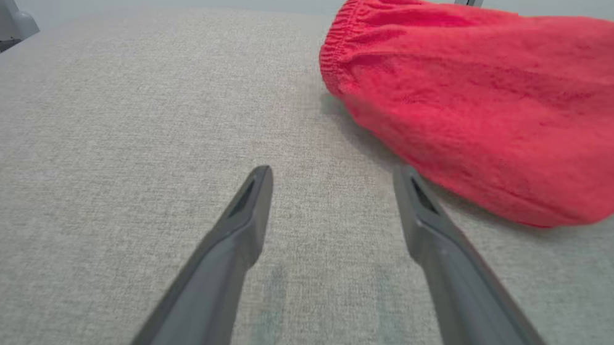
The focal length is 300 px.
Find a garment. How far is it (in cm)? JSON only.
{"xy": [545, 112], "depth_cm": 15.0}
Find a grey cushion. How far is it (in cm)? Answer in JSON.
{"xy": [114, 124], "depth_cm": 19.5}
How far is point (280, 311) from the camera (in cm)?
12.8
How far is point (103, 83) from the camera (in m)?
0.229
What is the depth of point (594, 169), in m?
0.138
